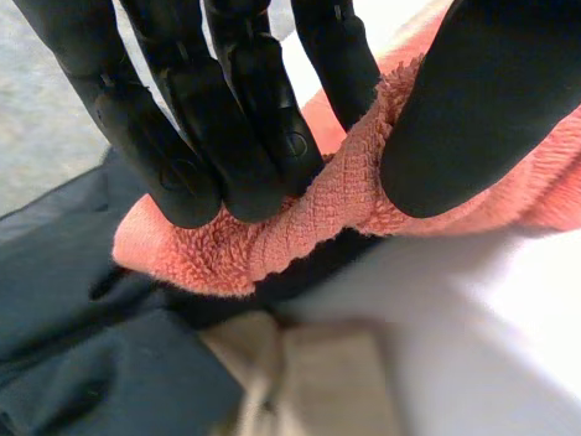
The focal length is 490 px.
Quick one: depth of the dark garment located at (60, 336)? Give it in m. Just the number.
0.220

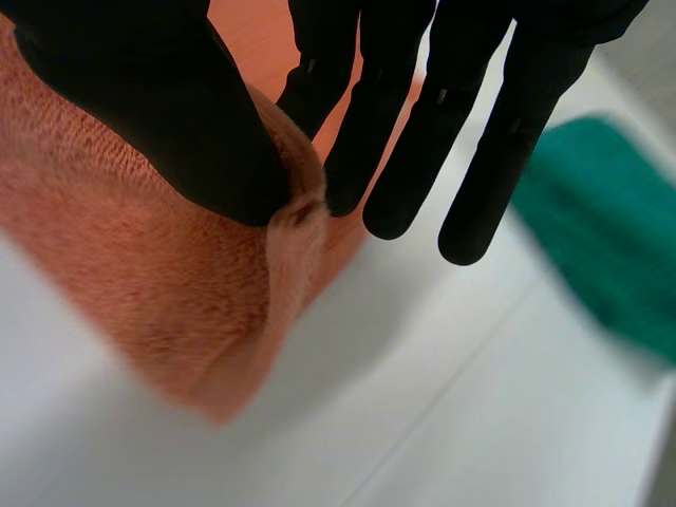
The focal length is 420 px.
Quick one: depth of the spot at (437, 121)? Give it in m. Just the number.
0.127

